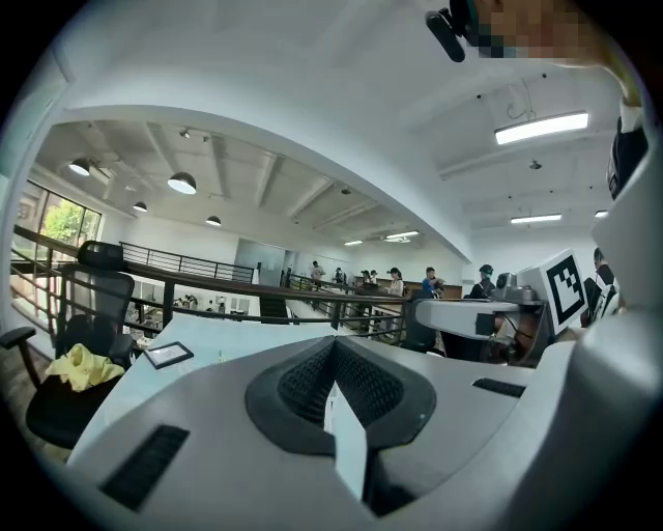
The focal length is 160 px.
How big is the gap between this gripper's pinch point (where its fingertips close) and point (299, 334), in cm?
92.3

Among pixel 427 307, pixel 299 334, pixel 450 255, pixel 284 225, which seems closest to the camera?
pixel 427 307

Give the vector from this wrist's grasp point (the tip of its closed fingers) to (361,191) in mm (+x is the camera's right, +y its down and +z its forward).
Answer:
(359, -943, 1721)

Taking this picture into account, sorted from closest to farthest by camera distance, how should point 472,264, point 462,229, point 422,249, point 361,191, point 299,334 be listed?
point 299,334
point 361,191
point 462,229
point 472,264
point 422,249

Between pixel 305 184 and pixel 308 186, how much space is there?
4.76 inches

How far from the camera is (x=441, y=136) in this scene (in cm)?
207.1

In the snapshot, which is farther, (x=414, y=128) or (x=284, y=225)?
(x=284, y=225)

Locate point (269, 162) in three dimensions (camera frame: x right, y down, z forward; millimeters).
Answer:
(-1642, -2673, 3585)

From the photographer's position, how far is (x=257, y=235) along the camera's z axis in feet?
19.464

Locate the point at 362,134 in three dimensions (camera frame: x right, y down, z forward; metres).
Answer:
(0.400, -1.688, 1.694)

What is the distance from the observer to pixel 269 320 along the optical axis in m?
1.061

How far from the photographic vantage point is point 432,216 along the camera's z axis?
2502mm

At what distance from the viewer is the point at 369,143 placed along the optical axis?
5.742 ft

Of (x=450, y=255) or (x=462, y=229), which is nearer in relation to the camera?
(x=462, y=229)

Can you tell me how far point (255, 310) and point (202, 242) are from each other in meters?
3.429

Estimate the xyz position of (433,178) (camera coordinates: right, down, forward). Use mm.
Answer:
(2153, -1771, 2726)

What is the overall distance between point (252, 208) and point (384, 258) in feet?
19.107

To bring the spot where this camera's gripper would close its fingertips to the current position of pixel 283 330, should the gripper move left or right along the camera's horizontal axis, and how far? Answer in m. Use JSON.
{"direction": "left", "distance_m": 0.314}

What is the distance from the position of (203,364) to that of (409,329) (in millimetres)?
1895

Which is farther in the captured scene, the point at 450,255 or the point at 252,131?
the point at 450,255

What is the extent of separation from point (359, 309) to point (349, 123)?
3351 millimetres

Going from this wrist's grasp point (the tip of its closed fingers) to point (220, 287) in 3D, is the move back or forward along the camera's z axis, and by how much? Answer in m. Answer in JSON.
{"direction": "forward", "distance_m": 0.752}

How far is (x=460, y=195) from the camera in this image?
3338 millimetres

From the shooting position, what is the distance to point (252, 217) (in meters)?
5.828

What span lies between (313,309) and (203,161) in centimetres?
519.0

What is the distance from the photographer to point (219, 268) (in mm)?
5185

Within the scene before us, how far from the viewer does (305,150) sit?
4.200 ft
